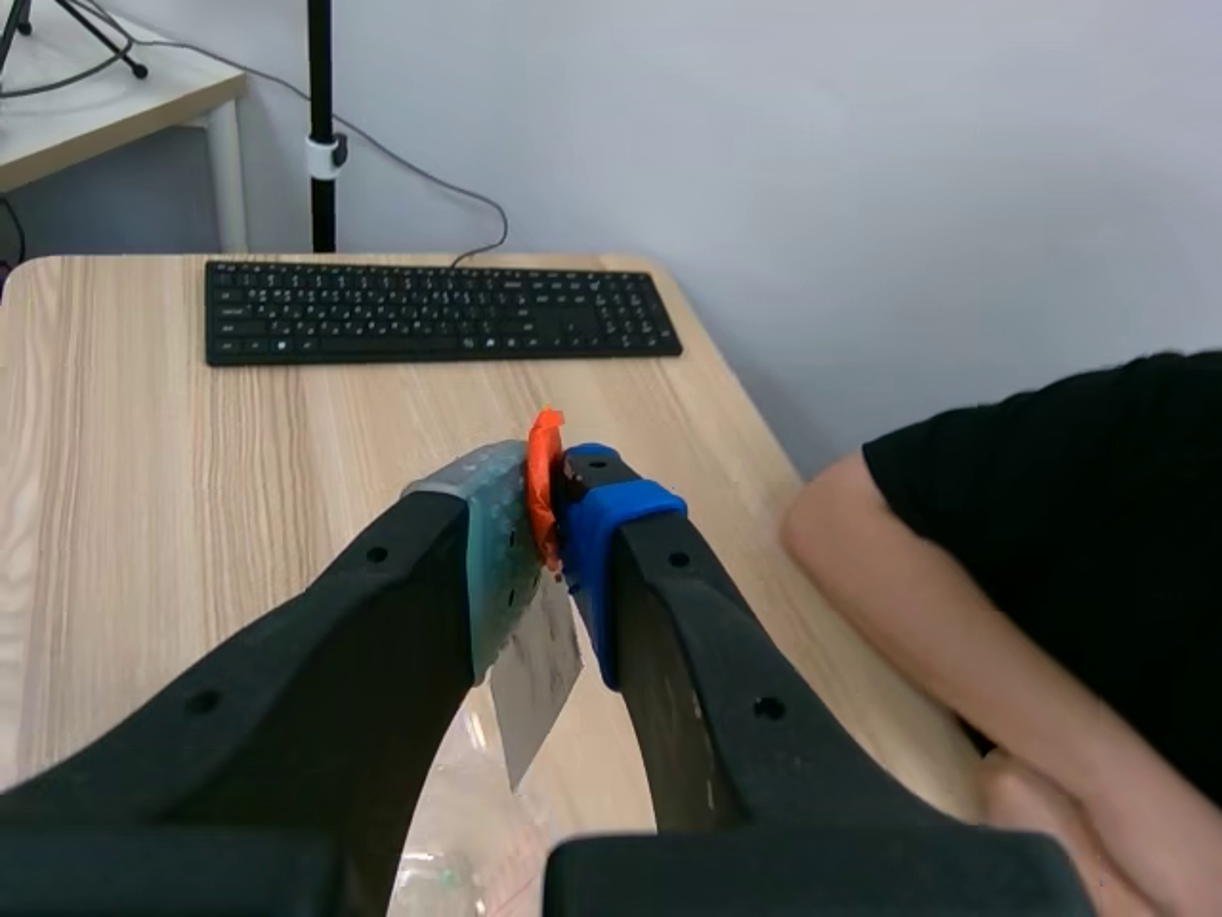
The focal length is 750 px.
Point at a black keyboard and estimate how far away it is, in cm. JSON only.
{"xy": [442, 308], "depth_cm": 66.6}
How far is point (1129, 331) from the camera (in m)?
0.699
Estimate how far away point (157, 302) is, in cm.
60.3
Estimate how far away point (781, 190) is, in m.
0.733
